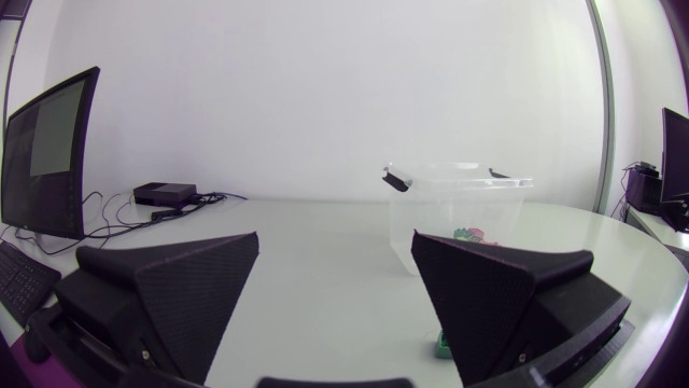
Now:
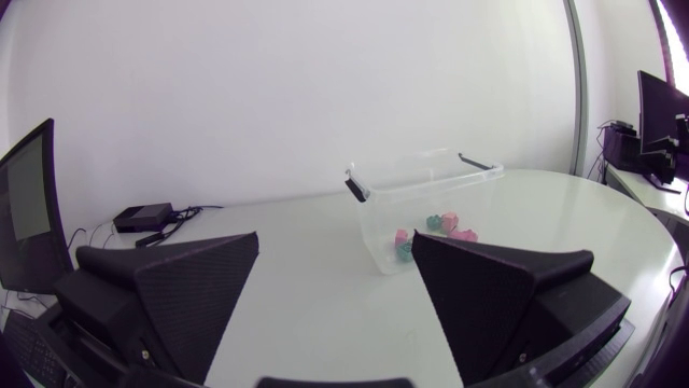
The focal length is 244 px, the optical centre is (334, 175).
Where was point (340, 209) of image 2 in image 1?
[366, 215]
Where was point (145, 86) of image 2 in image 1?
[192, 68]
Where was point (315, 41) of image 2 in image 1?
[363, 51]
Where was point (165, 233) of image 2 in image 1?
[184, 210]
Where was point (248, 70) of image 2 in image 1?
[294, 69]
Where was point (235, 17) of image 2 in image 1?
[288, 18]
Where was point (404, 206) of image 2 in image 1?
[437, 200]
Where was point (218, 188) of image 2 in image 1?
[246, 178]
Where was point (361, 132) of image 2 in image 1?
[396, 144]
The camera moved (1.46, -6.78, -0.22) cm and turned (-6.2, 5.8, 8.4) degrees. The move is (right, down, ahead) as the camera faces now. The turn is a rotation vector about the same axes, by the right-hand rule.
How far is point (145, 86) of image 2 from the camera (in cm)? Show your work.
Same point in image 1: (192, 68)
Lens distortion: too large to triangulate
Depth ≈ 63.5 cm
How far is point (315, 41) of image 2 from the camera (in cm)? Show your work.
Same point in image 1: (363, 51)
Lens distortion: too large to triangulate
Depth ≈ 67.2 cm
